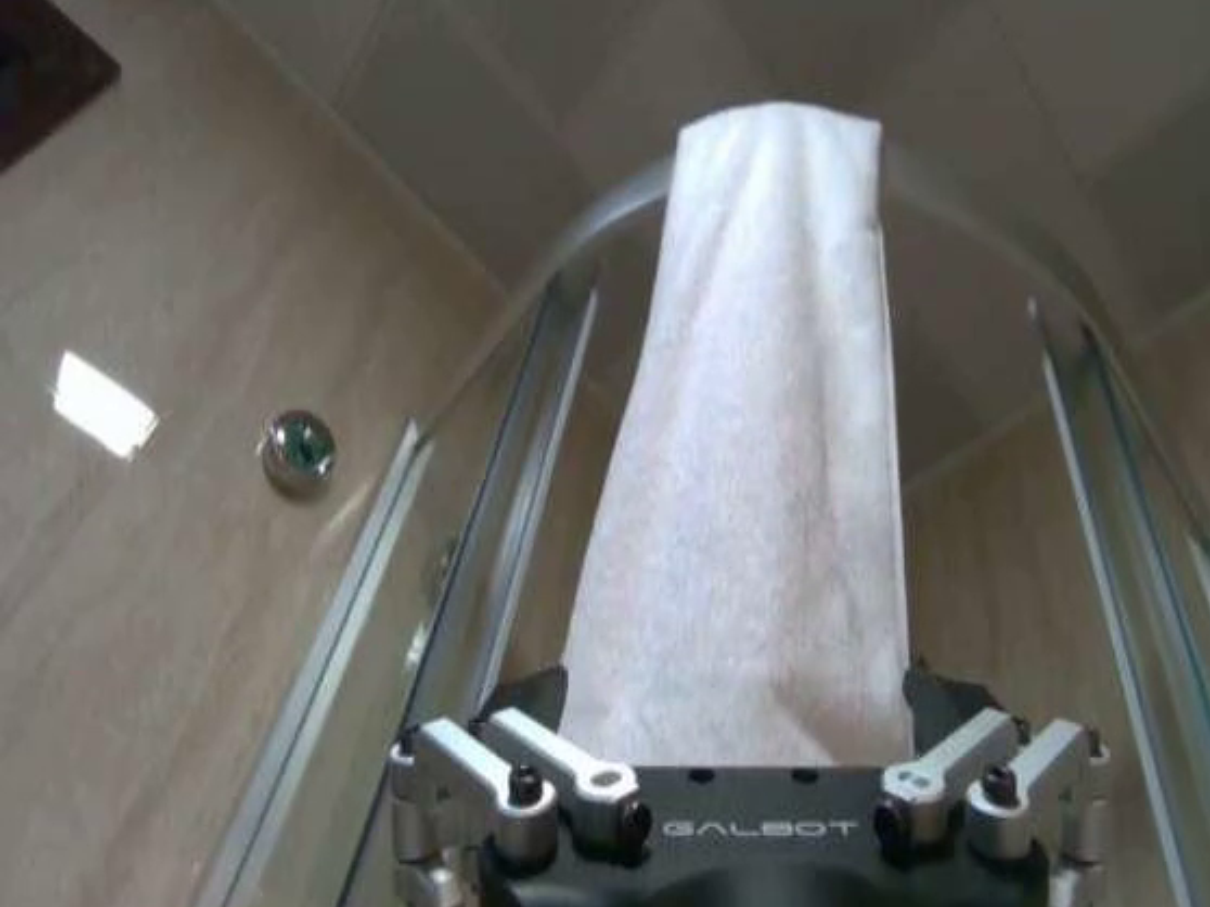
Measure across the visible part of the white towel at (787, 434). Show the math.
Physical span: about 19.1 cm
Edges: (619, 438), (894, 432)
Apparent span = sqrt((894 - 619)^2 + (438 - 432)^2) = 275 px
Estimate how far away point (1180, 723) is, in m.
0.541
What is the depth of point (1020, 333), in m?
1.239
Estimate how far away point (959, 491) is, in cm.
137.5
